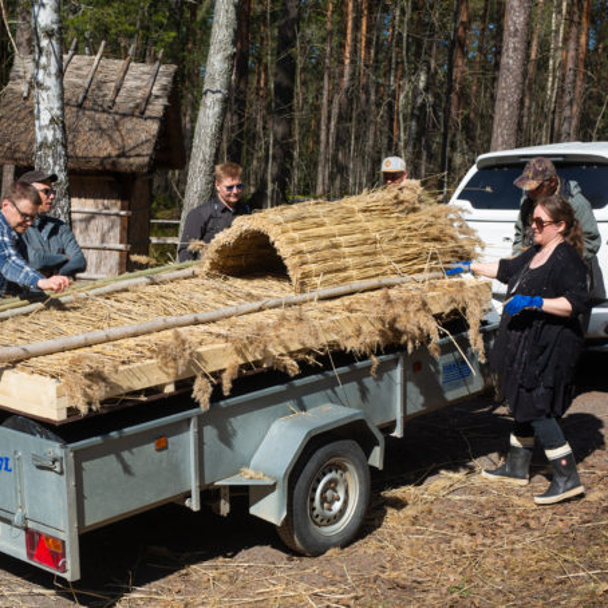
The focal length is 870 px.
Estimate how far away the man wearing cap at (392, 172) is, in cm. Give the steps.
Edges: (394, 155), (394, 184)
Physical span ~ 26.5 cm
Span in pixels = 184 - 155 = 29 px
Depth = focal length * physical span / span in pixels = 870 * 26.5 / 29 = 795.0 cm
